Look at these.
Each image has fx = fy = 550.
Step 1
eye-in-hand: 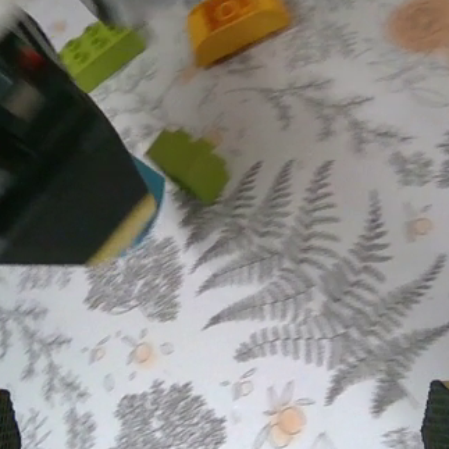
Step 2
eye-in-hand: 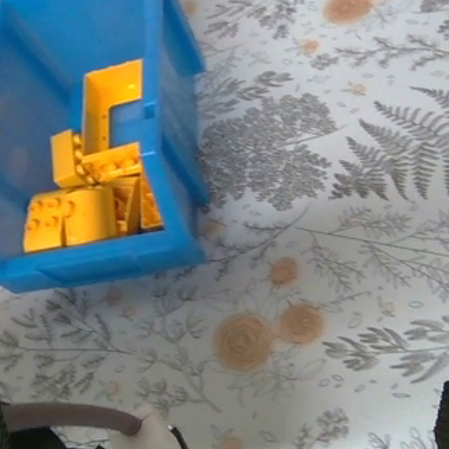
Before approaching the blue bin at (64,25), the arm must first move 12.8 centimetres to the left and 1.3 centimetres up.
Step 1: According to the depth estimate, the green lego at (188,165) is 26.6 centimetres from the camera.
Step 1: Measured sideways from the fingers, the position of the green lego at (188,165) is 1.2 centimetres to the left.
